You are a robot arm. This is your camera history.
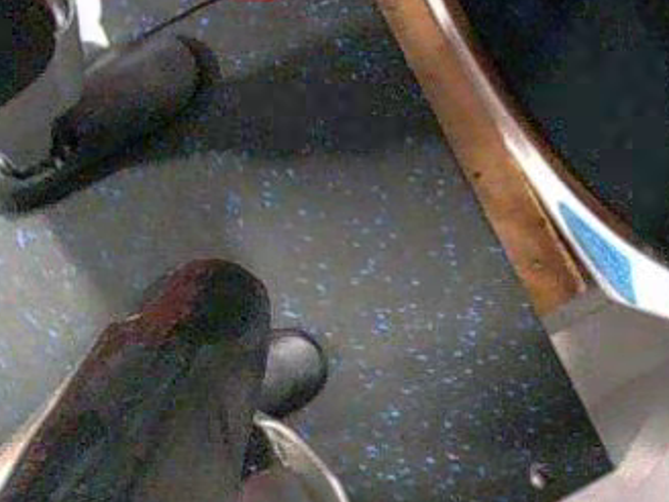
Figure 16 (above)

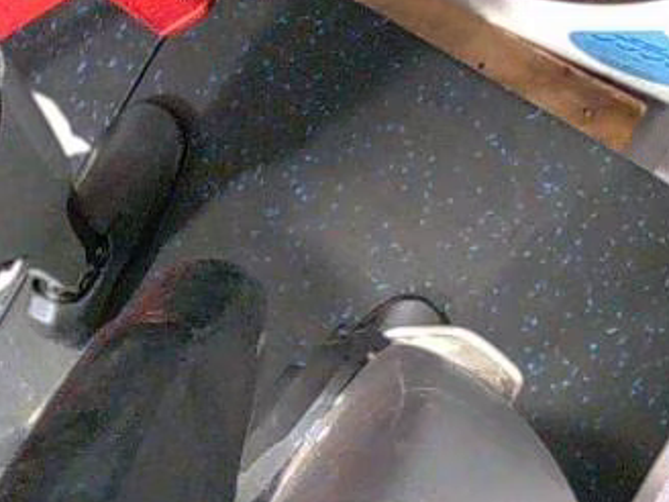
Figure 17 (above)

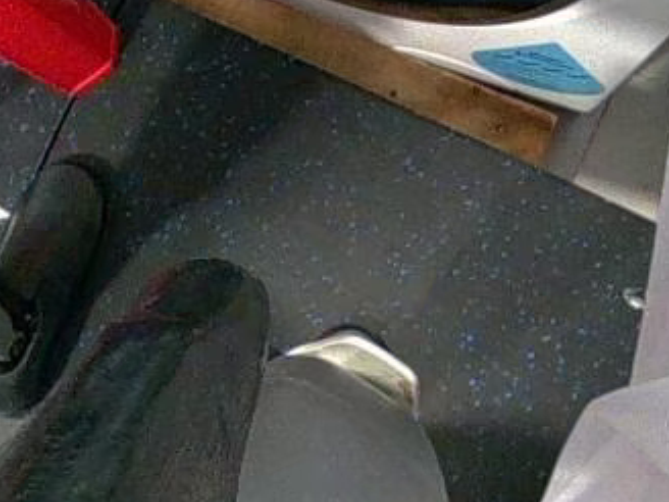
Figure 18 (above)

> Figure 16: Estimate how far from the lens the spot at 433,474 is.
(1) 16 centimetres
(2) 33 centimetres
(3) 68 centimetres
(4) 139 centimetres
(3)
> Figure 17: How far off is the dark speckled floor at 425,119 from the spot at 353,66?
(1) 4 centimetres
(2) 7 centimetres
(2)
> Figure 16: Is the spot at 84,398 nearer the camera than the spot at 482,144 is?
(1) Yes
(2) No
(1)
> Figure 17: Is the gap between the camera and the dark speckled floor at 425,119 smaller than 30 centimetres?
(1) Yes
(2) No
(2)
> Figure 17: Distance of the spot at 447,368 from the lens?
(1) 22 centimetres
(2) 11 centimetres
(1)
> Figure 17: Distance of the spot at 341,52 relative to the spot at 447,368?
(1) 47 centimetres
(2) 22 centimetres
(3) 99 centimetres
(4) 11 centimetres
(1)
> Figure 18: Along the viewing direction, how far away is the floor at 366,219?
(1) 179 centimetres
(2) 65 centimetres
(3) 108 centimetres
(2)
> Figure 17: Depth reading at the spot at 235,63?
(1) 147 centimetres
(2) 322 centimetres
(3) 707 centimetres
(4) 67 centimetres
(4)
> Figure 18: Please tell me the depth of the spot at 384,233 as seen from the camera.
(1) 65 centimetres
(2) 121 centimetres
(1)
